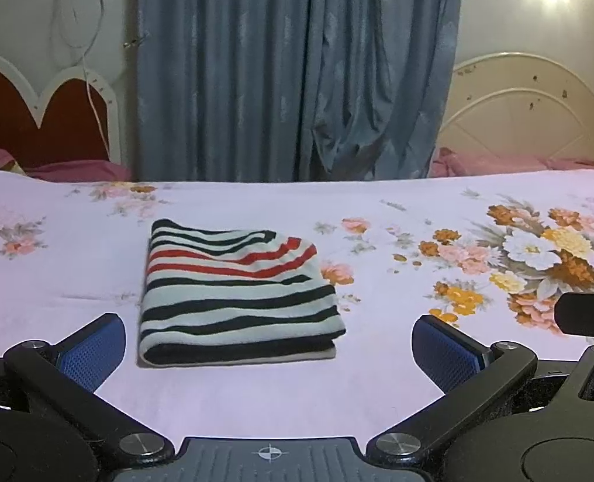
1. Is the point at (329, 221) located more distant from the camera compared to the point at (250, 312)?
yes
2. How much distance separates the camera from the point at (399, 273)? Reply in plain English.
Somewhere near 619 millimeters.
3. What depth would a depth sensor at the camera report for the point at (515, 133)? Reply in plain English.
Its depth is about 2145 millimeters.
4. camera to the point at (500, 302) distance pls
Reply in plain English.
560 millimeters from the camera.
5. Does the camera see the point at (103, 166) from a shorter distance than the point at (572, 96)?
yes
